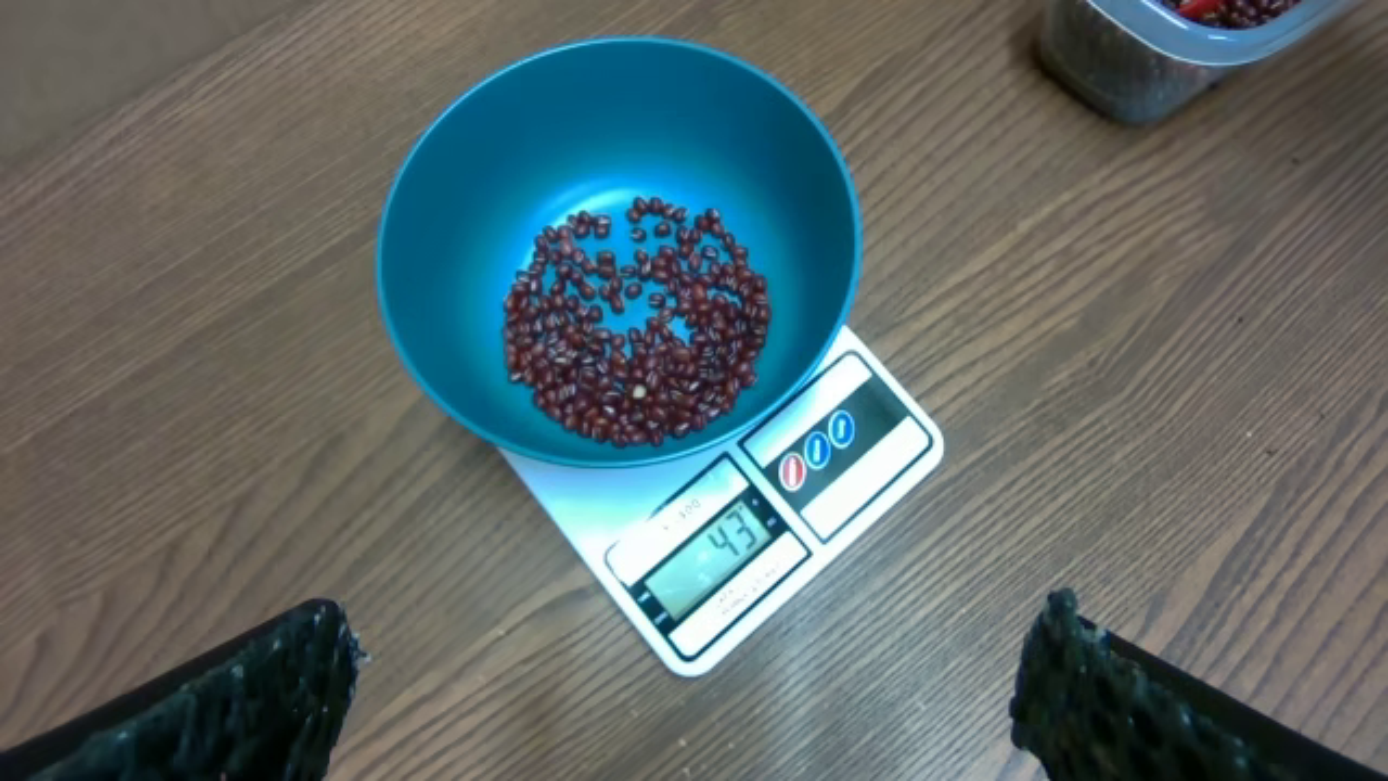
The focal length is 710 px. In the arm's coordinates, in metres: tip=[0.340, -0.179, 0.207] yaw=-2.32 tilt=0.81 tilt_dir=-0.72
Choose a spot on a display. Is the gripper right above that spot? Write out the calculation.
Display: at (729, 541)
Where the gripper would land: (708, 649)
Gap right in the picture ≈ 0.008 m
Gap up in the picture ≈ 0.043 m
Picture right, in the arm's axes = (cos(yaw), sin(yaw)) = (cos(-2.32), sin(-2.32)) = (-0.681, -0.732)
Picture up, in the arm's axes = (-sin(yaw), cos(yaw)) = (0.732, -0.681)
Move = gap right × picture right + gap up × picture up = 0.008 × (-0.681, -0.732) + 0.043 × (0.732, -0.681) = (0.026, -0.035) m
Target = tip + move = (0.340, -0.179) + (0.026, -0.035) = (0.366, -0.214) m
Distance to move = √(0.026² + (-0.035)²) = 0.044 m
Lined up (within 0.02 m)? 0.044 ≥ 0.02, so no
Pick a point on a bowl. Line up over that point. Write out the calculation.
Bowl: at (614, 120)
Where the gripper would land: (708, 649)
Gap right in the picture ≈ -0.041 m
Gap up in the picture ≈ 0.208 m
Picture right, in the arm's axes = (cos(yaw), sin(yaw)) = (cos(-2.32), sin(-2.32)) = (-0.681, -0.732)
Picture up, in the arm's axes = (-sin(yaw), cos(yaw)) = (0.732, -0.681)
Move = gap right × picture right + gap up × picture up = -0.041 × (-0.681, -0.732) + 0.208 × (0.732, -0.681) = (0.180, -0.112) m
Target = tip + move = (0.340, -0.179) + (0.180, -0.112) = (0.520, -0.291) m
Distance to move = √(0.180² + (-0.112)²) = 0.212 m
Already lined up (within 0.02 m)? 0.212 ≥ 0.02, so no
